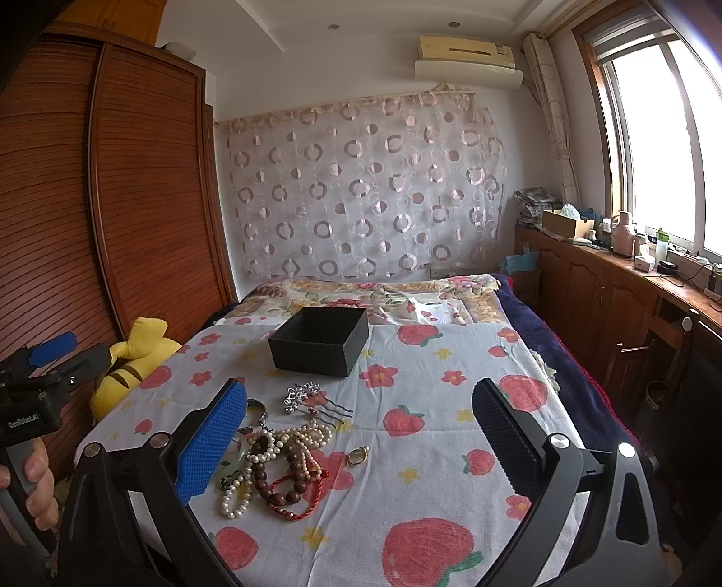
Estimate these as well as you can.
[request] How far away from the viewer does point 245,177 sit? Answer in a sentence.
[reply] In camera coordinates, point 245,177 has a depth of 2.03 m.
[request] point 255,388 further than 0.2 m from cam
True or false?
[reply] true
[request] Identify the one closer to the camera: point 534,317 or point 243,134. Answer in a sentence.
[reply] The nearer to the camera, of point 534,317 and point 243,134, is point 534,317.
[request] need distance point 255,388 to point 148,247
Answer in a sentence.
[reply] Taking depth into account, point 255,388 and point 148,247 are 0.89 m apart.
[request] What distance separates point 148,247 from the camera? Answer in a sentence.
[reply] The depth at point 148,247 is 0.84 m.
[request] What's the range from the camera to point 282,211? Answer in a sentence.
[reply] From the lens, point 282,211 is about 2.13 m away.
